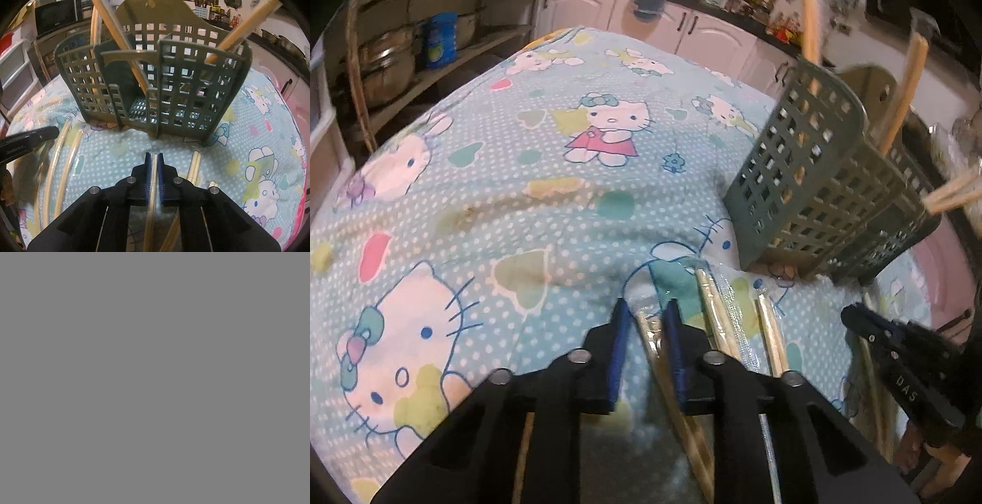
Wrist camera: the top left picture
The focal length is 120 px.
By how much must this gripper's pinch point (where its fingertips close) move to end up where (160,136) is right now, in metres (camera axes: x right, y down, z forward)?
(0.006, -0.026, 0.011)

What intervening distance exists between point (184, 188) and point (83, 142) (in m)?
0.131

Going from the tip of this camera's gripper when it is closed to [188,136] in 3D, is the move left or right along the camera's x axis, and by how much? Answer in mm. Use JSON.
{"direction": "right", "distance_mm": 40}

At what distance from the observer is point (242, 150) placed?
123 millimetres

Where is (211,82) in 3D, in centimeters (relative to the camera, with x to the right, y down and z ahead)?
(4.3, -3.3, 7.6)

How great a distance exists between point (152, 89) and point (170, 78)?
0.063ft

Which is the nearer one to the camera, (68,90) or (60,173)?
(60,173)

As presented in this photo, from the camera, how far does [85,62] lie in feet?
0.273

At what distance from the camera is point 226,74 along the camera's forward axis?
67 millimetres

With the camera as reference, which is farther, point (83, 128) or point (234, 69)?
point (83, 128)

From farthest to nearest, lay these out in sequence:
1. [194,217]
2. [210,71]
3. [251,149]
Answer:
[251,149] → [210,71] → [194,217]

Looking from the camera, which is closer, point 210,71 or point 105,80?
point 210,71

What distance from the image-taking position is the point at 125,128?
0.147 m

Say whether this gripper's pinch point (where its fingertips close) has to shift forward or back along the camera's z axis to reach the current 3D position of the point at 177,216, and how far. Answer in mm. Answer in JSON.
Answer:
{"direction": "back", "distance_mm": 43}

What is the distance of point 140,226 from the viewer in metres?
0.081

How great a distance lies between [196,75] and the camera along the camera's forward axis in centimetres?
7.5

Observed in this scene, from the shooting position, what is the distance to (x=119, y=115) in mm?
136

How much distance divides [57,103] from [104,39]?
6.57 inches

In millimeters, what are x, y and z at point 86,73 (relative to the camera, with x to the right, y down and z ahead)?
(-66, -53, 93)

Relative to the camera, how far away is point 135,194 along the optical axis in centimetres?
6.5

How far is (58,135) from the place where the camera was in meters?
0.141

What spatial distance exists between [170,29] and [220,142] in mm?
149

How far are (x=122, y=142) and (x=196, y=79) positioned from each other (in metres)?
0.103

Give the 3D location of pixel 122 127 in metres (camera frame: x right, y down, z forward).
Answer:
(-0.039, 0.000, 0.148)

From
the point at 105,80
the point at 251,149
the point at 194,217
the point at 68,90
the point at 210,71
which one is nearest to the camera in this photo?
the point at 194,217

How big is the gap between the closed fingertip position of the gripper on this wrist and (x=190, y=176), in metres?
0.043

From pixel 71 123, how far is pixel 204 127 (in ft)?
0.607
